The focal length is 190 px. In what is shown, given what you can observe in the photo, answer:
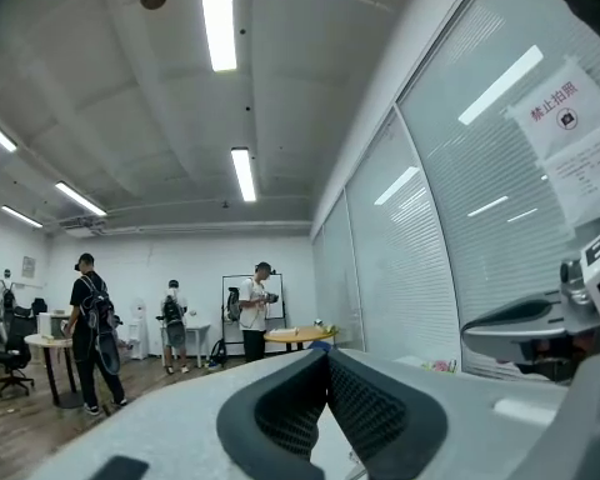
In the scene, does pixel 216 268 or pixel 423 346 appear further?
pixel 216 268

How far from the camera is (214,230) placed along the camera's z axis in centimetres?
424.4

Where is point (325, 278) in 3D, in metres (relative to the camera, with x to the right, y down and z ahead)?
(0.415, 0.626, 3.032)

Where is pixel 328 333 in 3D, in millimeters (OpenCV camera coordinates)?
(315, 1104, 2056)

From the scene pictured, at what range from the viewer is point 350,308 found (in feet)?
6.428

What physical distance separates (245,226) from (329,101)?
9.039 ft

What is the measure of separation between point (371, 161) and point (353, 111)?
84.9cm

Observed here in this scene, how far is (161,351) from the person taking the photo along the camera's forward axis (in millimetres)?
3396

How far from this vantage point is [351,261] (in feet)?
6.352

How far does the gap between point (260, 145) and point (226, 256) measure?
241.5cm

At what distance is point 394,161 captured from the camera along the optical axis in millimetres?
1189

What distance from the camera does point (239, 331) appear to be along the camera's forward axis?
11.593ft

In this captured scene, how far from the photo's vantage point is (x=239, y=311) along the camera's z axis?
2.335 metres

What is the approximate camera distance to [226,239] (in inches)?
168.58

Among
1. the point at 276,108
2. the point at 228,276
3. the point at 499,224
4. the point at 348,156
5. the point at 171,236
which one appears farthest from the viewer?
the point at 171,236

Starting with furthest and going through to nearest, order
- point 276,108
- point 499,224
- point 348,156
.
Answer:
point 276,108 → point 348,156 → point 499,224

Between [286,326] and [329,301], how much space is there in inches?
56.03

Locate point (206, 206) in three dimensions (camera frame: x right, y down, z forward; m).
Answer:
(-2.213, -0.804, 4.373)

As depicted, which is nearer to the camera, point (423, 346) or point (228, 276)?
point (423, 346)

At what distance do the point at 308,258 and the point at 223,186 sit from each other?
8.200ft

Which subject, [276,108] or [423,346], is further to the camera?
[276,108]

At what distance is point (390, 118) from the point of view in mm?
1202

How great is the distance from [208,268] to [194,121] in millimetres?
2844
